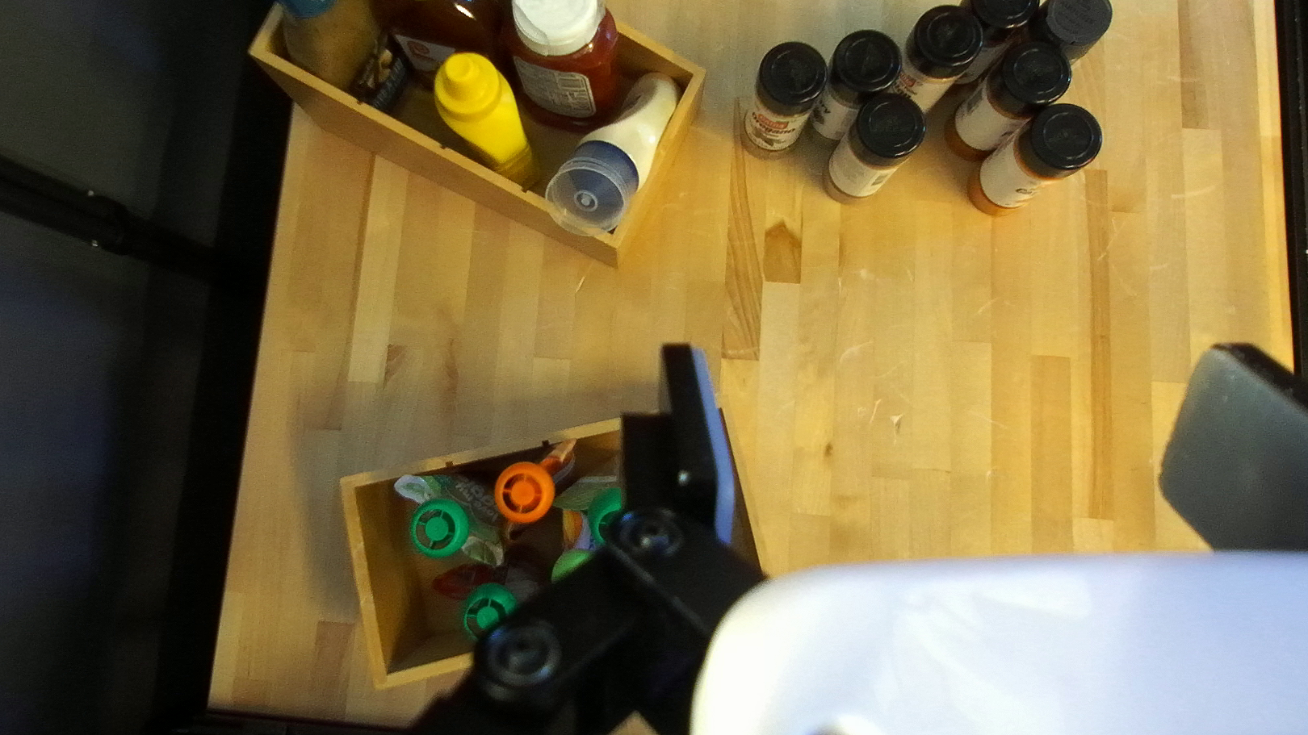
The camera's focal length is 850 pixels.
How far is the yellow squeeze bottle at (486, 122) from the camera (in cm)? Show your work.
True span ~ 4.0 cm
Opposite edges: (466, 140), (514, 100)
Span in pixels = sqrt((514 - 466)**2 + (140 - 100)**2) = 62 px
Depth = focal length * true span / span in pixels = 850 * 4.0 / 62 = 54.8 cm
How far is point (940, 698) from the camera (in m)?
0.069
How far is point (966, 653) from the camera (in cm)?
7.2
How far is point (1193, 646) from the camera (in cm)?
7.2
